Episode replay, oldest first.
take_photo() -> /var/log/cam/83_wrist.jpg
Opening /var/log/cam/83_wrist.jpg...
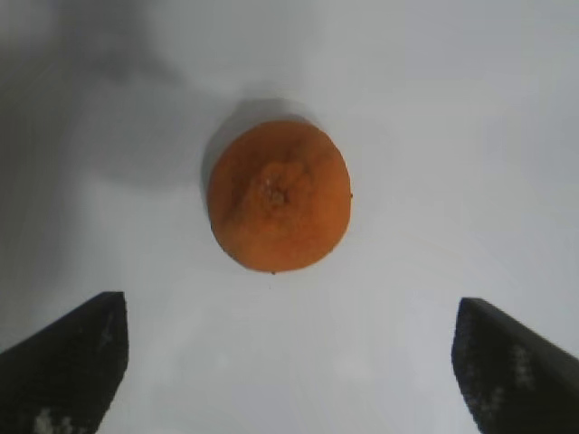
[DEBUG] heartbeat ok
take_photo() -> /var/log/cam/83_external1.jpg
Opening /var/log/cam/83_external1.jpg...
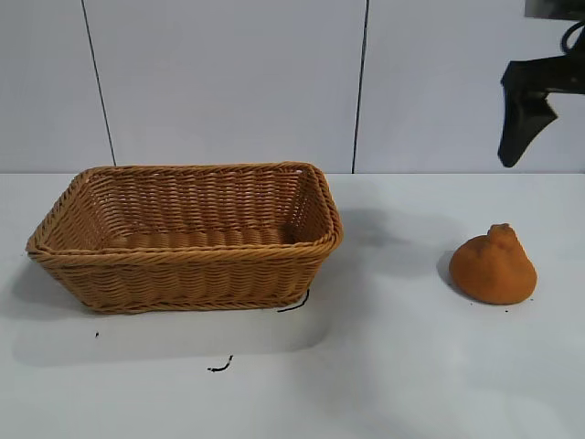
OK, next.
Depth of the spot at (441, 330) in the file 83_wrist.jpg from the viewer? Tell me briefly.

Depth: 23.0 centimetres.

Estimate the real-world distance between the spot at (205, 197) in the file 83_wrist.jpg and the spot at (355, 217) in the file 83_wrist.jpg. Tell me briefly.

Best guess: 7.5 centimetres.

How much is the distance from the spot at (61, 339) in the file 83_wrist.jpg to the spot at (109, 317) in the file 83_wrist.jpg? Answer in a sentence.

My estimate is 1.7 centimetres.

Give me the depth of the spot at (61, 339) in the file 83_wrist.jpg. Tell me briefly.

Estimated at 9.1 centimetres.

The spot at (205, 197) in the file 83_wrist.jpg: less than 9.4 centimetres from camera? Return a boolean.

False

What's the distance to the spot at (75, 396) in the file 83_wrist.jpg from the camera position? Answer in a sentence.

That's 9.5 centimetres.

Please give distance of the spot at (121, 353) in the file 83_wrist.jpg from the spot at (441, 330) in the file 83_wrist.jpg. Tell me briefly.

roughly 16.3 centimetres

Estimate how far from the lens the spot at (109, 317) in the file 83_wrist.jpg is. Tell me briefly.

Looks like 10.8 centimetres.

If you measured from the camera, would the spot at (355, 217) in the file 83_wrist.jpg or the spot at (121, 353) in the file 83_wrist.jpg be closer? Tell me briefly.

The spot at (121, 353) in the file 83_wrist.jpg, it seems.

